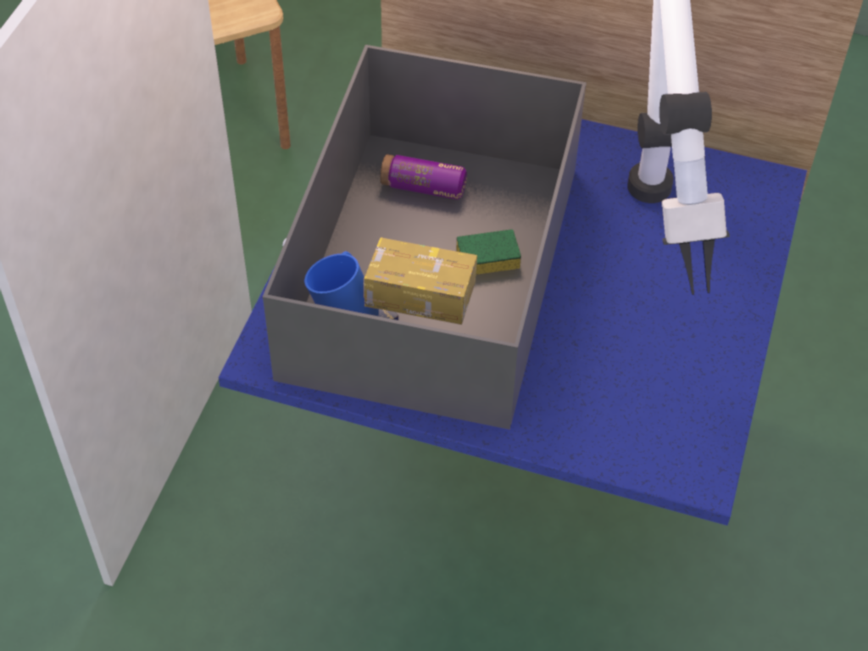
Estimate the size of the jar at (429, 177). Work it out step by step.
True size ≈ 15.3 cm
Edges: (382, 169), (464, 184)
Size in the image = √((464 - 382)² + (184 - 169)²) = 83 px
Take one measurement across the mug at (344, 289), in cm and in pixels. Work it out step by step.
True size ≈ 8.4 cm
Edges: (315, 302), (364, 281)
Size in the image = √((364 - 315)² + (302 - 281)²) = 53 px
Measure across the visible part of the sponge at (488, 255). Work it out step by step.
True size ≈ 7.3 cm
Edges: (485, 232), (491, 271)
Size in the image = √((491 - 485)² + (271 - 232)²) = 39 px
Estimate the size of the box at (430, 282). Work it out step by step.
True size ≈ 16.8 cm
Edges: (367, 270), (472, 290)
Size in the image = √((472 - 367)² + (290 - 270)²) = 107 px
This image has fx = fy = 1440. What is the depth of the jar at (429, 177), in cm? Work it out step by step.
Distance from the camera = focal length × true size / size in the image = 1440 × 15.3 / 83 = 265.4 cm
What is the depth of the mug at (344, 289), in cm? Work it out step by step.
Distance from the camera = focal length × true size / size in the image = 1440 × 8.4 / 53 = 228.2 cm
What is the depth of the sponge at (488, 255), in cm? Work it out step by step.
Distance from the camera = focal length × true size / size in the image = 1440 × 7.3 / 39 = 269.5 cm
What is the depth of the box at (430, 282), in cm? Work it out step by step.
Distance from the camera = focal length × true size / size in the image = 1440 × 16.8 / 107 = 226.1 cm
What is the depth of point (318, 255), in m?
2.504
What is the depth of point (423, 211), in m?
2.620
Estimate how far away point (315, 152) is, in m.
4.003
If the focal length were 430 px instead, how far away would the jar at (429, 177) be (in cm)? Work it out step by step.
Distance from the camera = focal length × true size / size in the image = 430 × 15.3 / 83 = 79.3 cm
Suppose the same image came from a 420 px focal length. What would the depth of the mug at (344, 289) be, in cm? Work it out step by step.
Distance from the camera = focal length × true size / size in the image = 420 × 8.4 / 53 = 66.6 cm
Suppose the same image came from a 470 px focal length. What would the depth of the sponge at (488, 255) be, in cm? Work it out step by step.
Distance from the camera = focal length × true size / size in the image = 470 × 7.3 / 39 = 88.0 cm
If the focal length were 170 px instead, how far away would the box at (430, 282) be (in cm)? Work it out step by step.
Distance from the camera = focal length × true size / size in the image = 170 × 16.8 / 107 = 26.7 cm
